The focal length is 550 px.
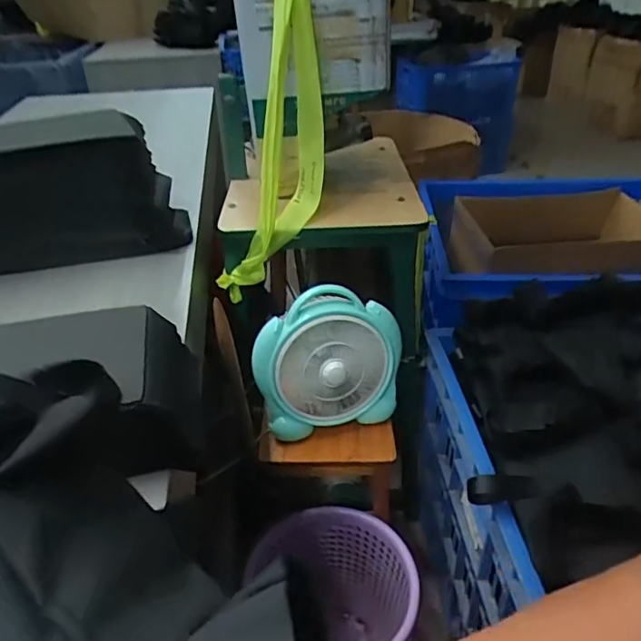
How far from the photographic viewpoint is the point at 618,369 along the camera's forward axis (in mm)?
751

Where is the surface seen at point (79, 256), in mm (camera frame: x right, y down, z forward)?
(-350, -93, 802)

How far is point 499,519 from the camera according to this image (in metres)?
0.73

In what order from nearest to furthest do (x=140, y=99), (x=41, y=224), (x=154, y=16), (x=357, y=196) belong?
(x=41, y=224) < (x=357, y=196) < (x=140, y=99) < (x=154, y=16)

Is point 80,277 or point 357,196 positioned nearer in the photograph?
point 80,277

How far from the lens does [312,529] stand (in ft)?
3.19

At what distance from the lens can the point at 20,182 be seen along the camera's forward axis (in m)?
0.73

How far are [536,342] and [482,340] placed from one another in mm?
93

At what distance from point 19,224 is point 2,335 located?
0.28m

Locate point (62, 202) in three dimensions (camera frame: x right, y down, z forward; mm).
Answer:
(-351, -161, 751)

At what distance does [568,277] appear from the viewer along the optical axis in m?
1.16

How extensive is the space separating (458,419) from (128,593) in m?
0.71

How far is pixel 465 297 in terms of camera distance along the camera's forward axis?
122.1cm

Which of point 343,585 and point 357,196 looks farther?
point 343,585

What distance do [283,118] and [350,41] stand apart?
0.15 m

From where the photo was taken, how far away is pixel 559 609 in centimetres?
33.0

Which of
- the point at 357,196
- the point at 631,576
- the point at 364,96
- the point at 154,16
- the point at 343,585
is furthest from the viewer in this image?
the point at 154,16

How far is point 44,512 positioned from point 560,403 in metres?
0.64

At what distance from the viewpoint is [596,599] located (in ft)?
1.09

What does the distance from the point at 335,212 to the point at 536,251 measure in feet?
2.01

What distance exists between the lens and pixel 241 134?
1.01 m

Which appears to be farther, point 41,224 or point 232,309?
point 232,309

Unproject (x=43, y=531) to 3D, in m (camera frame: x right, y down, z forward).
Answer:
(-0.138, 0.105, 0.276)
